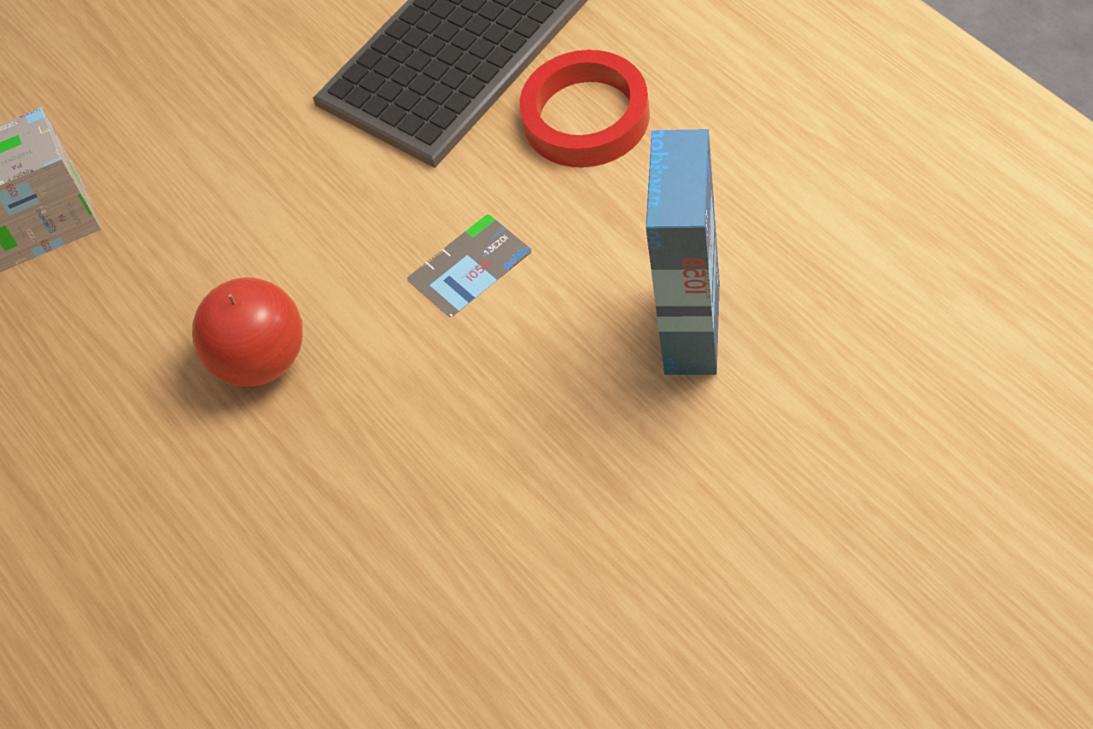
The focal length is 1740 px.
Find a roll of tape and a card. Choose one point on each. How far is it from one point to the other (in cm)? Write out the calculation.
Roll of tape: pixel (594, 142), depth ≈ 136.9 cm
Card: pixel (469, 265), depth ≈ 134.9 cm
Difference across the image ≈ 13.8 cm
Depth difference = 136.9 - 134.9 = 2.0 cm
Distance = √(difference across the image² + depth difference²) = √(13.8² + 2.0²) = 13.9 cm
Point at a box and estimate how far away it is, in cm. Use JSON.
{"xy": [684, 250], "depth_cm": 114.2}
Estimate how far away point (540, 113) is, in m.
1.423
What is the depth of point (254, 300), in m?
1.266
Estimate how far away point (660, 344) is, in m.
1.240
